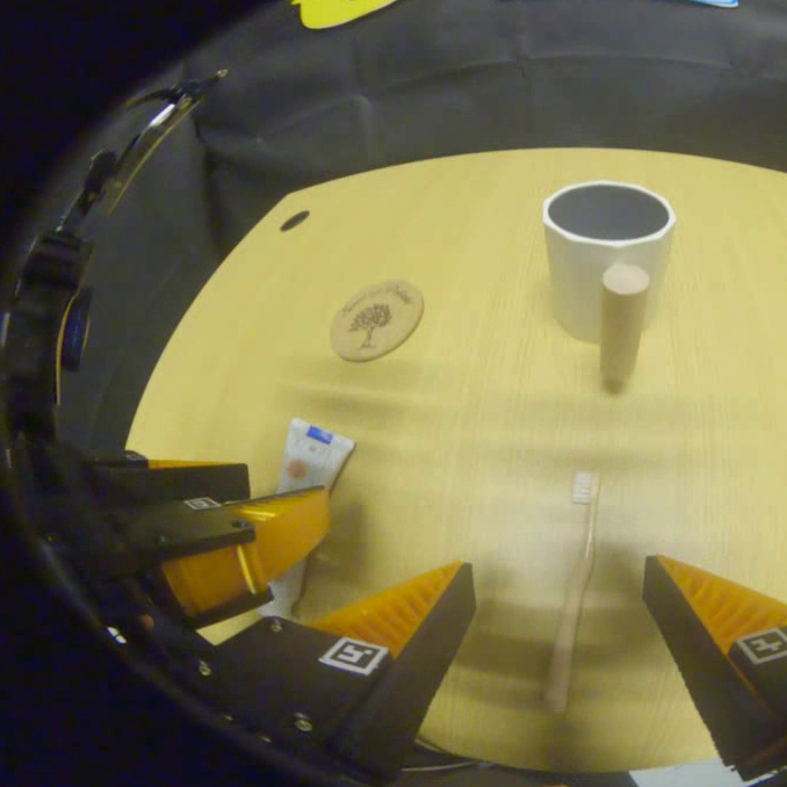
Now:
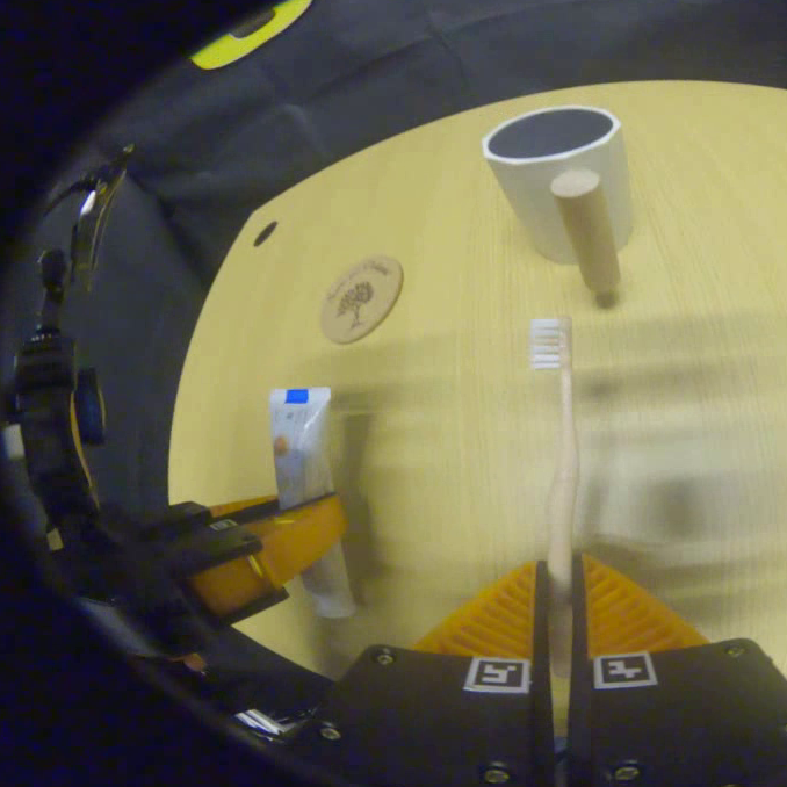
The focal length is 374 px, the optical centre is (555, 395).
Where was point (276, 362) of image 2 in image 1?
[276, 356]
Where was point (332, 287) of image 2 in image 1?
[350, 299]
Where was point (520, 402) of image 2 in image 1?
[513, 460]
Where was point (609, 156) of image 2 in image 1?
[658, 250]
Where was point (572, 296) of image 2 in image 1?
[583, 373]
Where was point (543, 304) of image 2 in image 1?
[554, 374]
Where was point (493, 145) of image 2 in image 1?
[553, 211]
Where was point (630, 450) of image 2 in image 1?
[605, 523]
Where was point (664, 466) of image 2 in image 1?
[633, 541]
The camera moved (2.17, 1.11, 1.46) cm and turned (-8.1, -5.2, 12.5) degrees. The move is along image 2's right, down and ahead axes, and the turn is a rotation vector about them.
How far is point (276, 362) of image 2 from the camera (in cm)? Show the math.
Match in image 1: (276, 356)
Lens distortion: too large to triangulate
Depth by eye ≈ 28.2 cm
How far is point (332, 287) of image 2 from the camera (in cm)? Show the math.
Match in image 1: (350, 299)
Lens distortion: too large to triangulate
Depth by eye ≈ 28.7 cm
